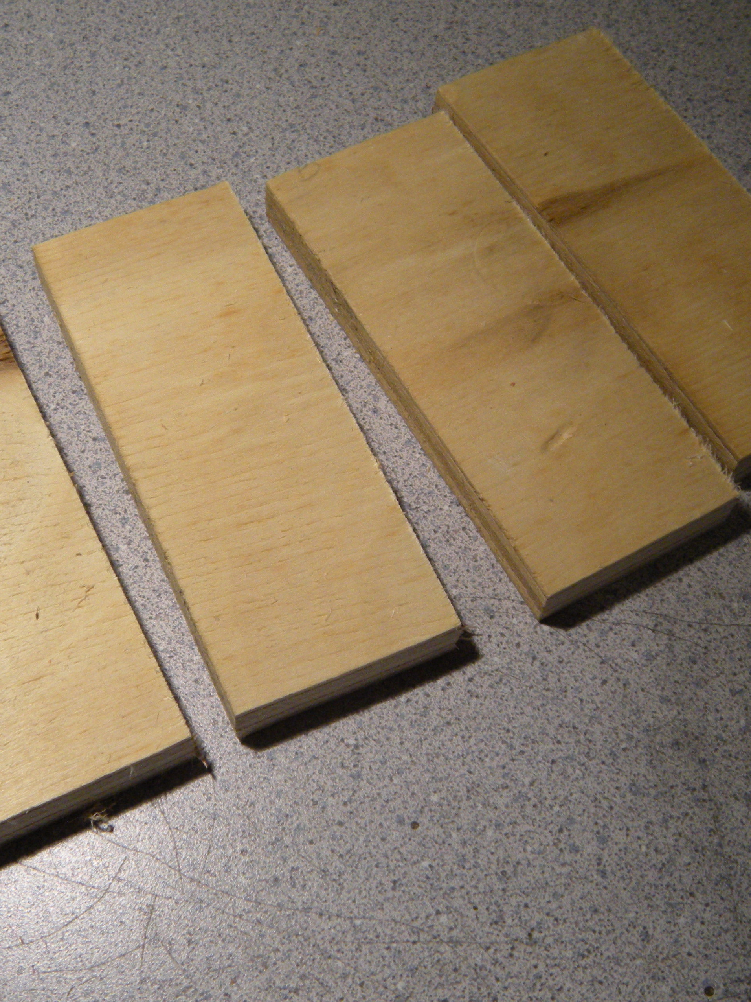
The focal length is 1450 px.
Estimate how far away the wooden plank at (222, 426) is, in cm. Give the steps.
Edge pixels: (146, 210), (354, 689)
Real size: about 10.9 cm
Size in the image = sqrt((354 - 146)^2 + (689 - 210)^2) = 522 px
Depth = focal length * real size / size in the image = 1450 * 10.9 / 522 = 30.3 cm
